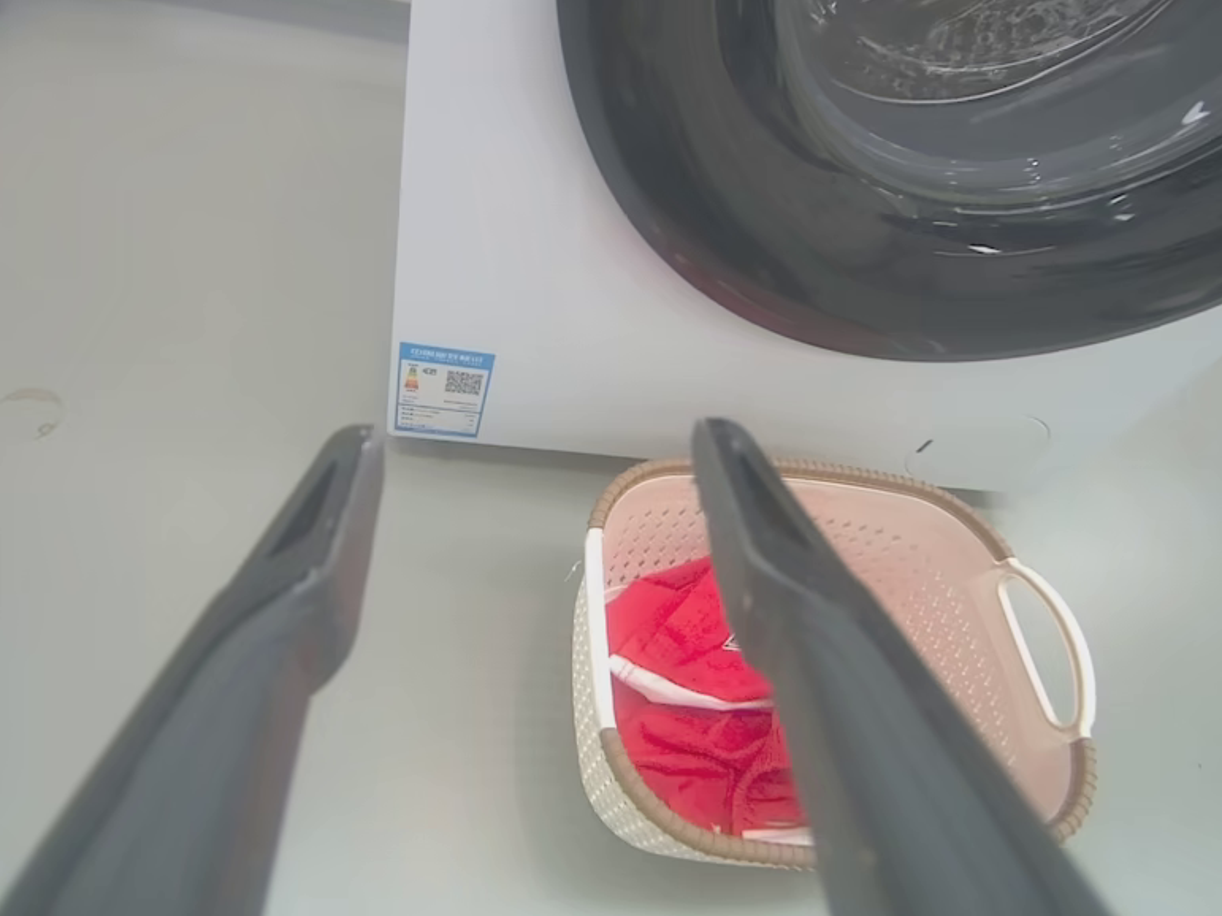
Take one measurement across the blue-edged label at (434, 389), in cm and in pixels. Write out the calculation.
Actual size ≈ 6.7 cm
Edges: (397, 386), (485, 395)
Size in pixels = √((485 - 397)² + (395 - 386)²) = 88 px
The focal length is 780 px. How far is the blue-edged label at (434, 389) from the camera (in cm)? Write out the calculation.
Depth = focal length × actual size / size in pixels = 780 × 6.7 / 88 = 59.4 cm
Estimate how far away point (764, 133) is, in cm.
38.5
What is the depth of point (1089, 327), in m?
0.467
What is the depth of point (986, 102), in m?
0.414
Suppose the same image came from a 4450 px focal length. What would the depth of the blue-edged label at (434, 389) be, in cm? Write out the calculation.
Depth = focal length × actual size / size in pixels = 4450 × 6.7 / 88 = 338.8 cm
